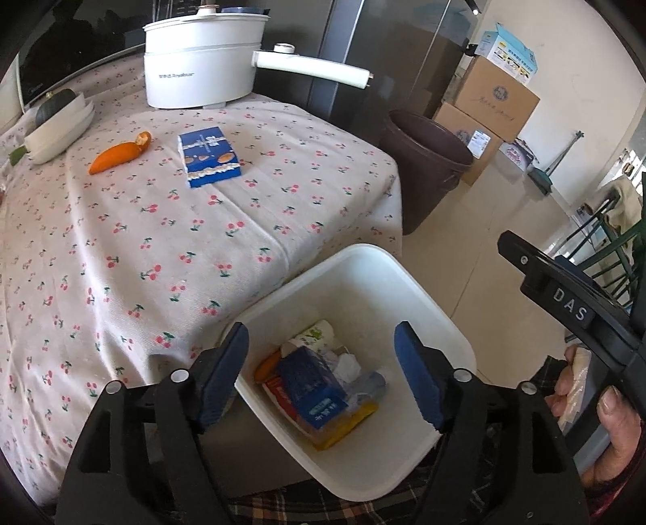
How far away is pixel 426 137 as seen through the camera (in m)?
0.612

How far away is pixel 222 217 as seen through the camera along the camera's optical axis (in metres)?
0.200

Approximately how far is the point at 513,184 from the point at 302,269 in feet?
5.960

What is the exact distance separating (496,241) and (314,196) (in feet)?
3.039

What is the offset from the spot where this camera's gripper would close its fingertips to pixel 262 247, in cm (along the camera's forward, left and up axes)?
(6.0, 4.7, 4.8)

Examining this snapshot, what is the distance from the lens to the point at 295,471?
338 millimetres

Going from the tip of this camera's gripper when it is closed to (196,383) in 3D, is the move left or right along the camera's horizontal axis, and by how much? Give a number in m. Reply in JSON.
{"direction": "left", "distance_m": 0.042}

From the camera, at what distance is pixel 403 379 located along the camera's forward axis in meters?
0.364

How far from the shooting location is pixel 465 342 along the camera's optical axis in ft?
0.831

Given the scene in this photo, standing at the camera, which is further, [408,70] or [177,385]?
[408,70]

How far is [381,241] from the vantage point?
15.45 inches

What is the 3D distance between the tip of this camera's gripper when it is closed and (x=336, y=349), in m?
0.344

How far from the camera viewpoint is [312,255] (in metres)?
0.239

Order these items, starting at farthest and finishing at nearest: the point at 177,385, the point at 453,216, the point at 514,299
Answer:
the point at 453,216, the point at 514,299, the point at 177,385

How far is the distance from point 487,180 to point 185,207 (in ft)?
4.900

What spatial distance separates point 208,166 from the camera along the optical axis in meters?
0.217

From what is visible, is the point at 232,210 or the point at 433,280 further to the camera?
the point at 433,280

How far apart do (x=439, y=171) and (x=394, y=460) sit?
1.745 feet

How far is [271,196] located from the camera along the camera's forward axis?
0.229 meters

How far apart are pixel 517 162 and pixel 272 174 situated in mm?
2446

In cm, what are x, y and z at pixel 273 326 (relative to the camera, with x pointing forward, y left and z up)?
(29.2, 5.9, -7.5)

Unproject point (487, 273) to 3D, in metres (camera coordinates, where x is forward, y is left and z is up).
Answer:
(0.717, -0.565, -0.033)

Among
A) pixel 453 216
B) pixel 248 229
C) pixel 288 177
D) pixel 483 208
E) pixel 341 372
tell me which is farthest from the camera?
pixel 483 208

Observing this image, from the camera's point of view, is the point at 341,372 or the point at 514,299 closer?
the point at 341,372

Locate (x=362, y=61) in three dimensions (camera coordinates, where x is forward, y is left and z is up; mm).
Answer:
(405, -87, 439)

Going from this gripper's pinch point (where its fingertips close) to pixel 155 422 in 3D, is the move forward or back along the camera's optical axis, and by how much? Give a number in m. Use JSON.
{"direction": "back", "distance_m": 0.074}

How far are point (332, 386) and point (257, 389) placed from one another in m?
0.142
